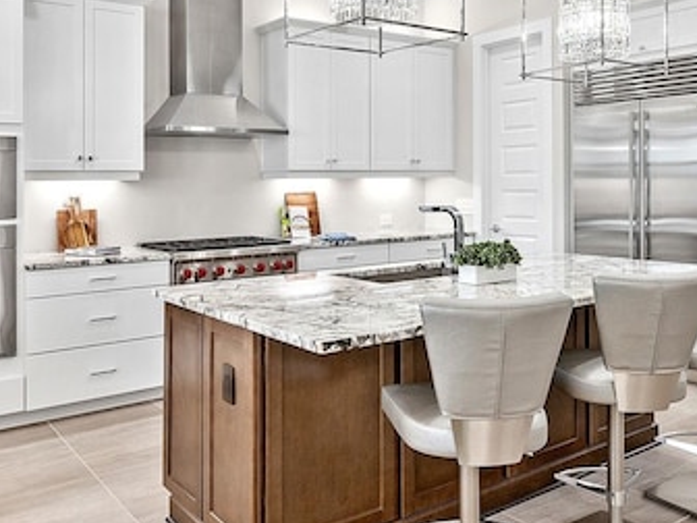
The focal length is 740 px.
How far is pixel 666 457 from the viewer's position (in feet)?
12.5

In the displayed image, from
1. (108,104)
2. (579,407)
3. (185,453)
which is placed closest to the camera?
(185,453)

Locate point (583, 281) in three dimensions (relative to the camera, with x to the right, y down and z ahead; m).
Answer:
(0.99, 0.07, 3.16)

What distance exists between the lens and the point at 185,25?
199 inches

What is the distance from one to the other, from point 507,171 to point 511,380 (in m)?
4.33

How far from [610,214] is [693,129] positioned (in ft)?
2.69

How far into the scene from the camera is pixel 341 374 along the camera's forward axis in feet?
8.55

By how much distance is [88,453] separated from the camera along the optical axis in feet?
12.7

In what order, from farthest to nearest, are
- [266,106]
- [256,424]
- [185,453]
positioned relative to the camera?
1. [266,106]
2. [185,453]
3. [256,424]

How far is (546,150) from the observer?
5.75m

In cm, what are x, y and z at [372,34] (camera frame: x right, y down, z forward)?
(19, -180, 569)

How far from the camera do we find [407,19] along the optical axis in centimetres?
271

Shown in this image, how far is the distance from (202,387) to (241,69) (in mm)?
3248

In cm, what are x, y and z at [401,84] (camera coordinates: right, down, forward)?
(44, -151, 615)

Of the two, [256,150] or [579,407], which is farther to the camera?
[256,150]

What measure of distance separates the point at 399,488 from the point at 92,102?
124 inches

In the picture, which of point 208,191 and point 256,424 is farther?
point 208,191

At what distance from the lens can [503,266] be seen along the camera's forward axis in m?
3.02

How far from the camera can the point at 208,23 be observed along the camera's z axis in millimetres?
5105

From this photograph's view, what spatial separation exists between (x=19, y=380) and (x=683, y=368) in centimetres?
340

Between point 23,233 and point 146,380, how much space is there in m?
1.19

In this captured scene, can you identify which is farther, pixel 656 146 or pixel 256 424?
pixel 656 146

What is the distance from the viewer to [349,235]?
583 cm
